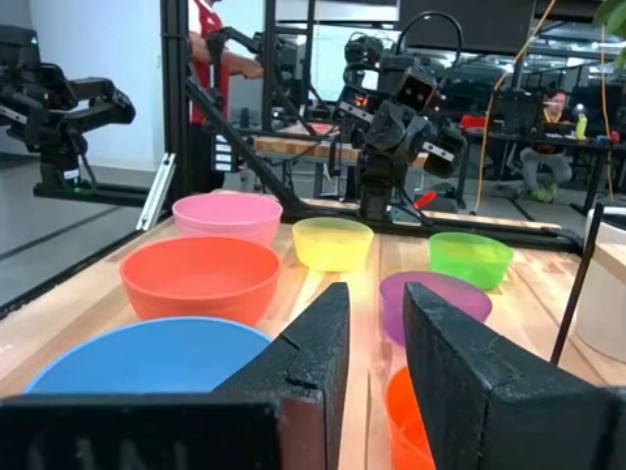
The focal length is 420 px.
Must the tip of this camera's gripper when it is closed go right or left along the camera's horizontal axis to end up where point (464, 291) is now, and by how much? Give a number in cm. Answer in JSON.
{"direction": "right", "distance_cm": 15.5}

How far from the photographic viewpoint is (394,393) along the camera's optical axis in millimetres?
308

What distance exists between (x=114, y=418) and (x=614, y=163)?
5337 mm

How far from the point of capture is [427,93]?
570 mm

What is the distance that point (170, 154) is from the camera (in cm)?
76.9

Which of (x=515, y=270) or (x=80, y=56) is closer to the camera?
(x=515, y=270)

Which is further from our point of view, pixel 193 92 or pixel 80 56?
pixel 80 56

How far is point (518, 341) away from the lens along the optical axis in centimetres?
44.4

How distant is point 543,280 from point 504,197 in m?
4.311

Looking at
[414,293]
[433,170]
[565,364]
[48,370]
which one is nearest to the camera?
[414,293]

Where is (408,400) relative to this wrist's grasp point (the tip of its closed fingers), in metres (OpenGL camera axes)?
(0.054, -0.105, -0.206)

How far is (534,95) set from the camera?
3.761 meters

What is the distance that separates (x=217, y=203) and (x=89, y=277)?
0.203 m

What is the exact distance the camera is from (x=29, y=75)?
29.48 inches

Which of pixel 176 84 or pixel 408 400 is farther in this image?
pixel 176 84

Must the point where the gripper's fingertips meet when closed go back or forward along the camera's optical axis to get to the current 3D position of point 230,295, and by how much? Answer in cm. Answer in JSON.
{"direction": "forward", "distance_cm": 25.3}

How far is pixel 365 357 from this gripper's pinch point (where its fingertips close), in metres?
0.316

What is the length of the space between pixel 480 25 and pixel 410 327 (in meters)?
1.967

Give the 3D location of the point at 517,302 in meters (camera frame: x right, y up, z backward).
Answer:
(0.266, -0.087, -0.533)

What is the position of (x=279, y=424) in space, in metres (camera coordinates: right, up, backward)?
(-0.003, -0.015, -0.034)

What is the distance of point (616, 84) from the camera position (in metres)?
3.872

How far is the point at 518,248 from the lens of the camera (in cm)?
73.0

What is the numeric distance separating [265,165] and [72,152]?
37.6 centimetres

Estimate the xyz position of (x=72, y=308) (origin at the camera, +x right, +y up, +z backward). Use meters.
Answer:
(-0.251, -0.077, -0.462)

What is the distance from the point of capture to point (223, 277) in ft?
1.582

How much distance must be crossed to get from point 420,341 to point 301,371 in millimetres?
36

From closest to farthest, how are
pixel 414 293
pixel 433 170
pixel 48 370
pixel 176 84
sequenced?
pixel 414 293
pixel 48 370
pixel 433 170
pixel 176 84
